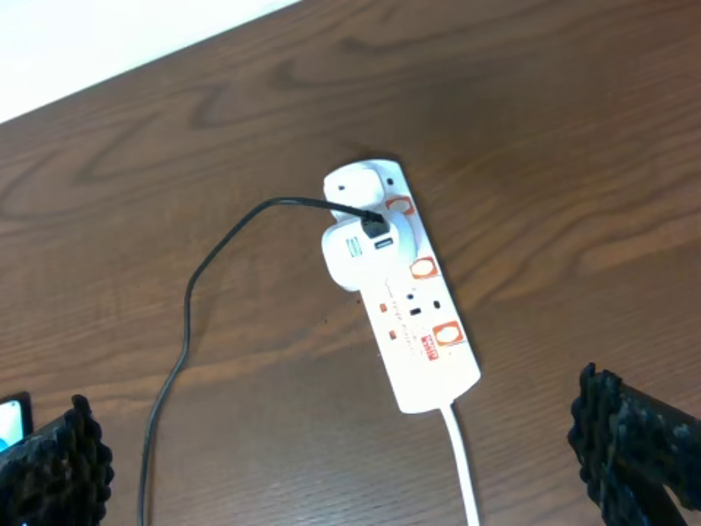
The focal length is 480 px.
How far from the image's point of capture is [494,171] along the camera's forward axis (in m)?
0.41

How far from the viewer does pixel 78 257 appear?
1.491 ft

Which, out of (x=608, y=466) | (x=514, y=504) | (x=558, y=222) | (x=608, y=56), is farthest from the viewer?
(x=608, y=56)

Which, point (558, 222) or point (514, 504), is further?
point (558, 222)

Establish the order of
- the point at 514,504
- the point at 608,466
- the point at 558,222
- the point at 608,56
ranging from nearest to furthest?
the point at 608,466 → the point at 514,504 → the point at 558,222 → the point at 608,56

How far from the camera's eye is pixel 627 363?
36.1 centimetres

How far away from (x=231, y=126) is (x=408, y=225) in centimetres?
22.0

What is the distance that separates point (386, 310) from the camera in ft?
1.22

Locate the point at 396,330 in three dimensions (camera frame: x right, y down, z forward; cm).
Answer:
(3.4, 5.2, 36.6)

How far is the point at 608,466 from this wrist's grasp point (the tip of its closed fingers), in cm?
5.0

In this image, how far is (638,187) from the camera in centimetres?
39.0

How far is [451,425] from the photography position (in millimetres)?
358

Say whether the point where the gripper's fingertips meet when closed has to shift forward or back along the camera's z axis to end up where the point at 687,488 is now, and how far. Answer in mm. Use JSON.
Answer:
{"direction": "back", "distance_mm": 30}

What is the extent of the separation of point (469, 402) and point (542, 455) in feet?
0.20

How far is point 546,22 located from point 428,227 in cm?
22.0

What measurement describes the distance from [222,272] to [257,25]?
26.4cm

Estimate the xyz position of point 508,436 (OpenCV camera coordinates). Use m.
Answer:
(0.118, 0.129, 0.361)

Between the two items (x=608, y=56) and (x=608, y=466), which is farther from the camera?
(x=608, y=56)

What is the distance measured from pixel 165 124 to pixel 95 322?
20.9 centimetres

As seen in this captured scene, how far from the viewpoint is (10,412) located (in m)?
0.42

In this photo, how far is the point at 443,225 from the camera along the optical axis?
0.41 meters

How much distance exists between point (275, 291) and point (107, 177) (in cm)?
22.3

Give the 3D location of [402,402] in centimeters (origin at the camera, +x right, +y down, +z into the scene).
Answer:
(3.8, 10.4, 35.7)

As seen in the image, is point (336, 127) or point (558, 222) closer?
point (558, 222)

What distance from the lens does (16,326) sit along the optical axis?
0.45 metres

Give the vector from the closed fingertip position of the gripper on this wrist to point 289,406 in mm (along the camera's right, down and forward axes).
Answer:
(-45, 85, 295)

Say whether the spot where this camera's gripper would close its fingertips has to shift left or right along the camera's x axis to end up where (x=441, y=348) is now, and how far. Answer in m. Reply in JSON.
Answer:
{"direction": "right", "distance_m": 0.073}
